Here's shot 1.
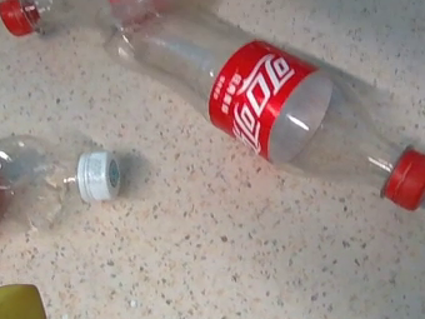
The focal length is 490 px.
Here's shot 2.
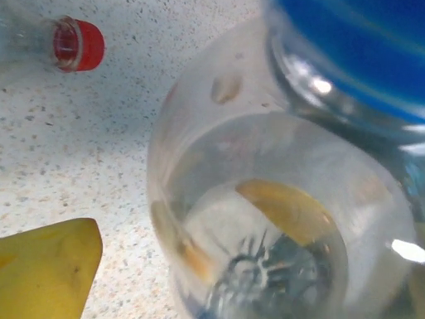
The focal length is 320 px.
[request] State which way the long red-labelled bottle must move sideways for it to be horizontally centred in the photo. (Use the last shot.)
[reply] Right.
